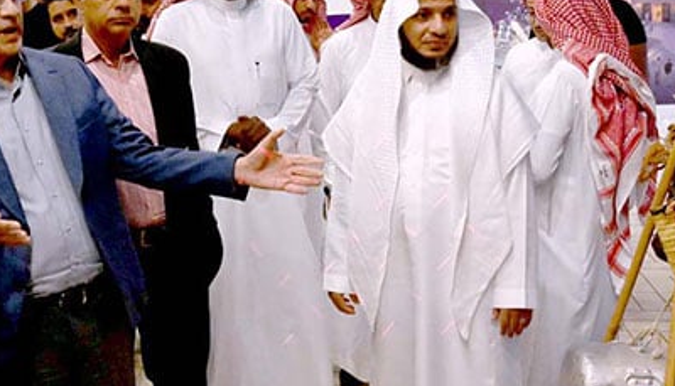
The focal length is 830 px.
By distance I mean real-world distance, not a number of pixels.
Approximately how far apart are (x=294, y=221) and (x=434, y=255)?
888 mm

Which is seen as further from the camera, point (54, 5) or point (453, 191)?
point (54, 5)

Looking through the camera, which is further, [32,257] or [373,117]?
[373,117]

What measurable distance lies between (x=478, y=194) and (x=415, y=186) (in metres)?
0.18

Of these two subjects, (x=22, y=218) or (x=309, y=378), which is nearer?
(x=22, y=218)

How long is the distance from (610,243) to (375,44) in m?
1.29

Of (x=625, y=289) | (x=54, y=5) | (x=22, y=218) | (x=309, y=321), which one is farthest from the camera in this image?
(x=54, y=5)

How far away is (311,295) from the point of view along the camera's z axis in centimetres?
328

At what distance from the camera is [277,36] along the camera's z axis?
3301mm

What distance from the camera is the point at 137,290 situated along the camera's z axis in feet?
7.09

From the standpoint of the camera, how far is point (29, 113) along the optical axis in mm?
2010

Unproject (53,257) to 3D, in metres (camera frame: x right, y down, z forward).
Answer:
(-0.70, 0.16, 1.99)

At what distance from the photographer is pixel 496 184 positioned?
2.38 meters

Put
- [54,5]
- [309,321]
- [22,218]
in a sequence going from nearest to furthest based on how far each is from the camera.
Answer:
[22,218]
[309,321]
[54,5]

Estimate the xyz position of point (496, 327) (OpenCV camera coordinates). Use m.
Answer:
(0.46, 0.39, 2.41)

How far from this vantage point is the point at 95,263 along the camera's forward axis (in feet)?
6.82

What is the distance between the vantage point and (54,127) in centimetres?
202

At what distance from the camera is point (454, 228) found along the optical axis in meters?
2.42

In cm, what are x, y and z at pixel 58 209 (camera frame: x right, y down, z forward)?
(-69, 4, 199)

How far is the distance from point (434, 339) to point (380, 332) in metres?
0.18

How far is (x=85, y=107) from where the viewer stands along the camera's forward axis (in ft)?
6.87

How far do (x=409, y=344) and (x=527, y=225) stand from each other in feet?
1.66

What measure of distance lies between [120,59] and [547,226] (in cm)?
158
